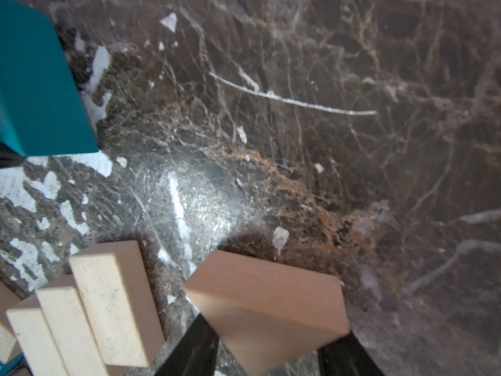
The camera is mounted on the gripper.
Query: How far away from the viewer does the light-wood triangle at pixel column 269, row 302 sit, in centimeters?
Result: roughly 7.2 centimeters
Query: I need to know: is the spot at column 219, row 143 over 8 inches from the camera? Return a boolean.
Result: false
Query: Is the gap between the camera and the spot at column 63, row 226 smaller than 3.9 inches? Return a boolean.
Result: false
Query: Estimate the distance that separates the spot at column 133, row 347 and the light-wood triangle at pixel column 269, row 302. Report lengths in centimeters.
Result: roughly 8.7 centimeters
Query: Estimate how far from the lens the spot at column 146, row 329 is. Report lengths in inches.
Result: roughly 4.5 inches
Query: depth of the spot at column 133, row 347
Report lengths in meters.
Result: roughly 0.112 meters
